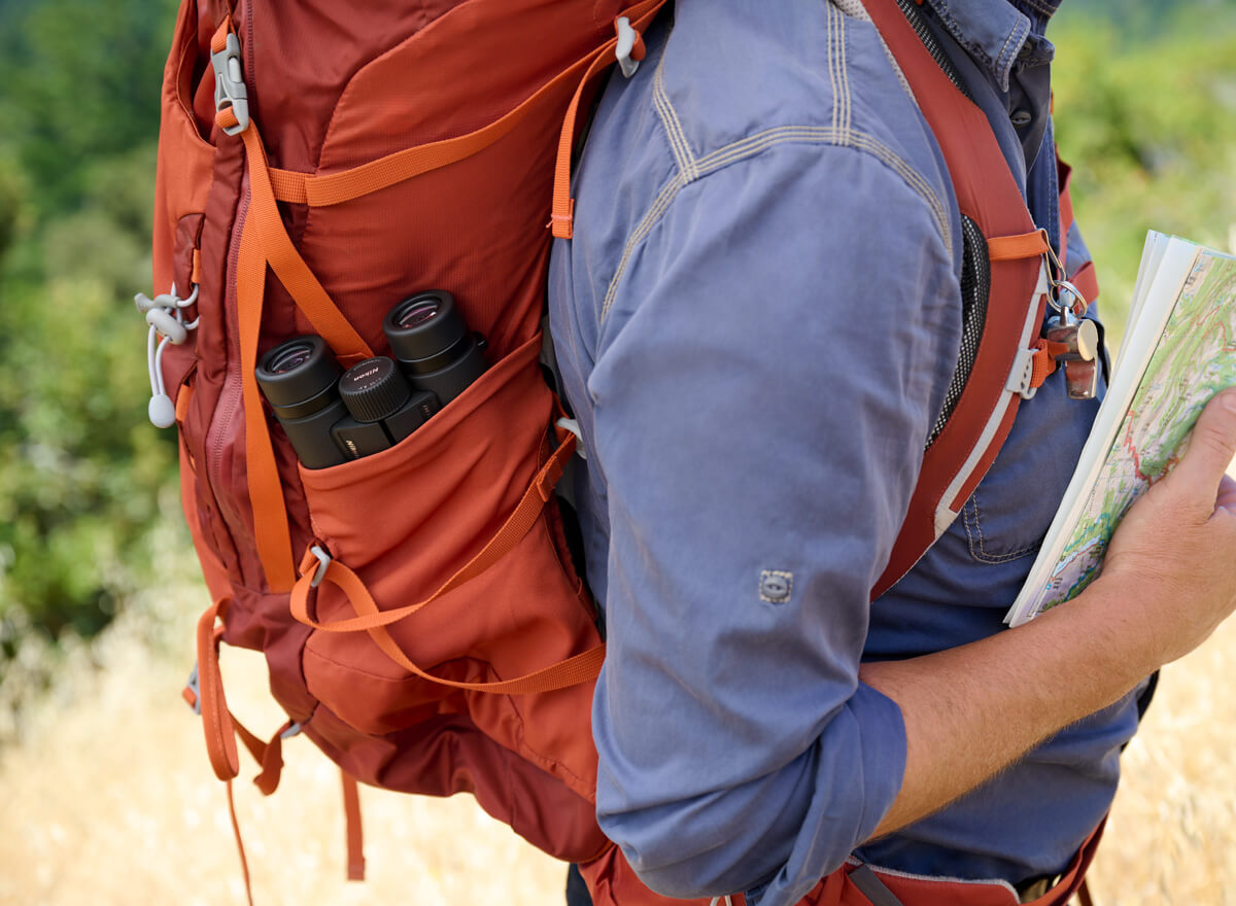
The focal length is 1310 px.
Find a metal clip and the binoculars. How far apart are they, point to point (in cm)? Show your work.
Metal clip: at (231, 84), depth: about 65.8 cm
Binoculars: at (372, 384), depth: about 69.2 cm
Difference across the image: about 16.2 cm
Depth difference = 69.2 - 65.8 = 3.4 cm
Total distance = sqrt(difference across the image^2 + depth difference^2) = sqrt(16.2^2 + 3.4^2) = 16.6 cm
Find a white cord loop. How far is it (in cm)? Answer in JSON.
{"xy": [155, 346], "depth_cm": 78.9}
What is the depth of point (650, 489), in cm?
56.0
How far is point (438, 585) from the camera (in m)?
0.742
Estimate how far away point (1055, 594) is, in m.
0.713
